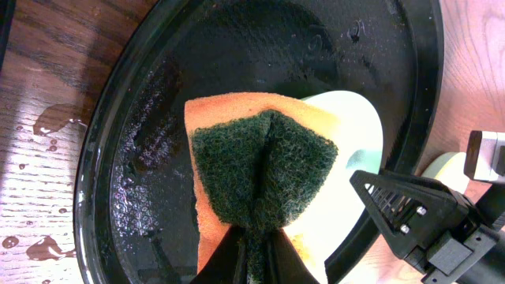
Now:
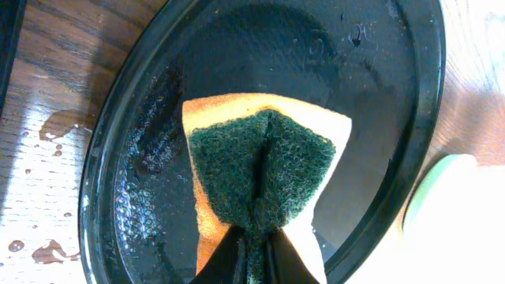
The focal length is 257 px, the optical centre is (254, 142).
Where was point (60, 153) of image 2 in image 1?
[55, 148]
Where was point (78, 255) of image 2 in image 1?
[74, 251]
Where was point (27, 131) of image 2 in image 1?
[20, 125]
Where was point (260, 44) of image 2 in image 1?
[259, 39]
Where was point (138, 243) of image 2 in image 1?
[135, 239]
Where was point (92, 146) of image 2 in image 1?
[88, 140]
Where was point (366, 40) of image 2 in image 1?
[365, 36]
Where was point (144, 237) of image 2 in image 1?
[140, 233]
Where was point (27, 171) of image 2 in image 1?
[21, 166]
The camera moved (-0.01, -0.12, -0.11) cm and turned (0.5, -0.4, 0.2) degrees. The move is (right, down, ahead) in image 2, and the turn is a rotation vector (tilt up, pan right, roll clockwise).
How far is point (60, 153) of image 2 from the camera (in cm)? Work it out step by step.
In image 1: (55, 148)
Lens distortion: small
With the camera's turn undone = (55, 148) rotated by (-0.5, 0.4, -0.2) degrees = (58, 151)
Shift in x = 58 - 60 = -2 px, too small to triangulate
Depth ~ 12.2 cm
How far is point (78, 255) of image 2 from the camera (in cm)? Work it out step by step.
In image 1: (74, 251)
Lens distortion: small
With the camera's turn undone = (74, 251) rotated by (-0.5, 0.4, -0.2) degrees = (76, 254)
Shift in x = 76 - 78 = -2 px, too small to triangulate
Depth ~ 14.4 cm
